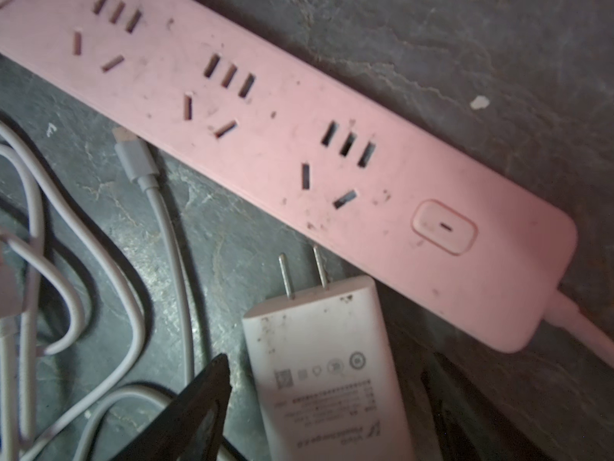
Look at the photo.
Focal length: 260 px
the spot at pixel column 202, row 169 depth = 3 in
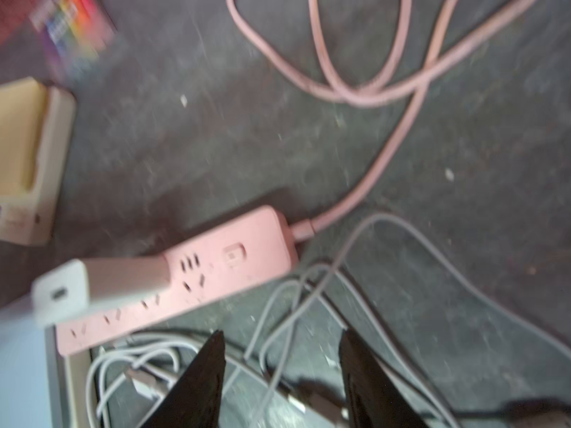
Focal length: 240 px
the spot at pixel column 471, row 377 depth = 6 in
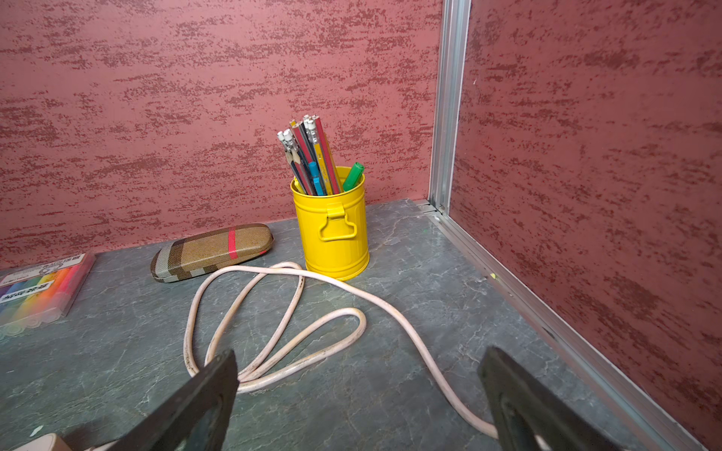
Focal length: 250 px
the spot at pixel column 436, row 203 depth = 21 in
